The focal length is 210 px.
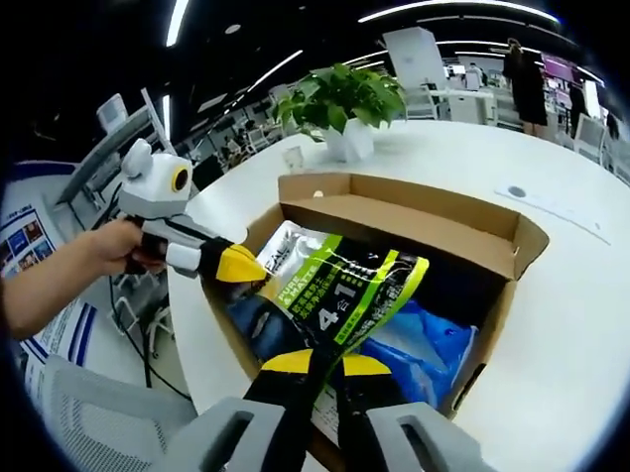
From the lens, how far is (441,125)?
68.5 centimetres

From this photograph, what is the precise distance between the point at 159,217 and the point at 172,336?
1911 mm

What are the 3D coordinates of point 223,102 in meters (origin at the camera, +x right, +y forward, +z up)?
(-2.664, 4.786, 3.926)

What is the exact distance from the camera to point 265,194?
2.088 ft

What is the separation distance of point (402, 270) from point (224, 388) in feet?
0.801

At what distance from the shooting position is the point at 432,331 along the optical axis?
0.119 metres

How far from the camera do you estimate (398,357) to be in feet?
0.366

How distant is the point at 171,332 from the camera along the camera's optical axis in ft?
4.597

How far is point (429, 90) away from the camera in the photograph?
207.8 centimetres

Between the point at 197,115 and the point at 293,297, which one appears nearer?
the point at 293,297

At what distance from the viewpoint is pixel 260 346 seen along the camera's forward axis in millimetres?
139

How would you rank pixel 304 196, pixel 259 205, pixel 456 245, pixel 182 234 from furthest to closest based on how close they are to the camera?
pixel 259 205 → pixel 304 196 → pixel 182 234 → pixel 456 245

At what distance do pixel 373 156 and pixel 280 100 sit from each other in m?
0.321

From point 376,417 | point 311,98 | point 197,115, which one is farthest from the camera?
point 197,115

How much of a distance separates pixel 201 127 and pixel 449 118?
6.077 m

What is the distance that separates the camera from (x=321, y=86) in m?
0.411

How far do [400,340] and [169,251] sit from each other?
7.77 inches

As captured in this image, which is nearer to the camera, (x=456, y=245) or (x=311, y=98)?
(x=456, y=245)

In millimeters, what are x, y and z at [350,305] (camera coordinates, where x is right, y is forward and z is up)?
(22, 121, -42)

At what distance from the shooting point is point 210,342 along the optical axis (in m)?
0.256

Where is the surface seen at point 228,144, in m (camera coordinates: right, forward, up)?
(-2.417, 5.137, 2.602)

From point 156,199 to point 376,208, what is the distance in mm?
265

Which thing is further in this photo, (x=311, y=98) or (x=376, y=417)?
(x=311, y=98)
